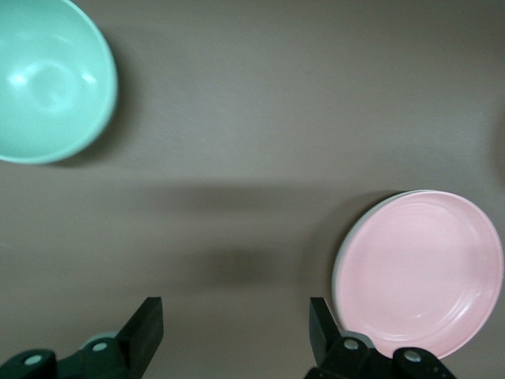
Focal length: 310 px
Prompt: Sideways distance, fingertips to the pink plate near (420, 273) (metres)?
Response: Right by 0.203 metres

Prompt: How far in the gripper's pointing direction does the pink plate near (420, 273) lie beyond the fingertips (metres)?
Response: 0.187 metres

